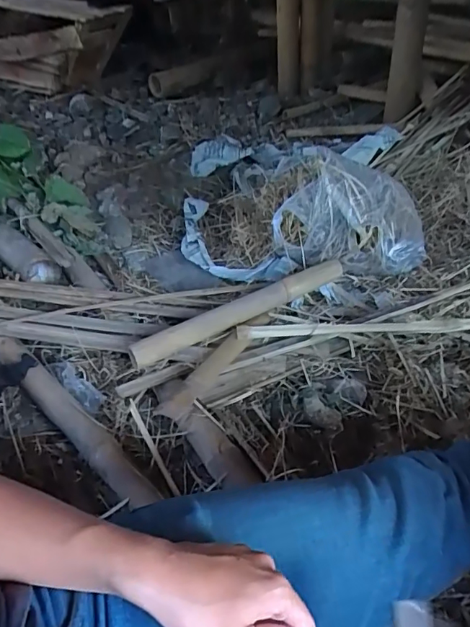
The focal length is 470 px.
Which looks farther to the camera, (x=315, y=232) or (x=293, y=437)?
(x=315, y=232)

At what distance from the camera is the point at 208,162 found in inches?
59.92

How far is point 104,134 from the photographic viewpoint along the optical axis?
171.6 centimetres

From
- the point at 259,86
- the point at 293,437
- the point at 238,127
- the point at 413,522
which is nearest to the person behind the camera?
the point at 413,522

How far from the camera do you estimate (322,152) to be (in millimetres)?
913

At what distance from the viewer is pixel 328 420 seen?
29.60 inches

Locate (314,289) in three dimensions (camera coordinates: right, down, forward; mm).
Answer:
(161, -49, 941)

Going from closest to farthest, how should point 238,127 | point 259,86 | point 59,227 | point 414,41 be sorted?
point 59,227, point 414,41, point 238,127, point 259,86

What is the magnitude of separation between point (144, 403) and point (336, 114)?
55.81 inches

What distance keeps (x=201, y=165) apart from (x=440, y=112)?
2.654 ft

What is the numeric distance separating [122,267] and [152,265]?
3.20 inches

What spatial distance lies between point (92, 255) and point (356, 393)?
66.3 centimetres

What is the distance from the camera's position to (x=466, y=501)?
53.1 cm

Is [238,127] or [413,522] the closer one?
[413,522]

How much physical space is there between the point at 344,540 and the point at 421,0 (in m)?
1.559

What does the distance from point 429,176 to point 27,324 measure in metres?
1.036

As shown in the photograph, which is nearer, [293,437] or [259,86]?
[293,437]

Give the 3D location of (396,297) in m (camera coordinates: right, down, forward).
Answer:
(0.316, -0.032, 0.912)

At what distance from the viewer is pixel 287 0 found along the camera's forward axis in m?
1.633

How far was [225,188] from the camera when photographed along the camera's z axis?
4.595 ft

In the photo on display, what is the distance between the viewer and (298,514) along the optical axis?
0.450 m

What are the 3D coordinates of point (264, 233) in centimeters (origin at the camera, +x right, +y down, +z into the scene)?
(6.7, -18.0, 104.4)

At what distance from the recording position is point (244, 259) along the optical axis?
110.5 cm
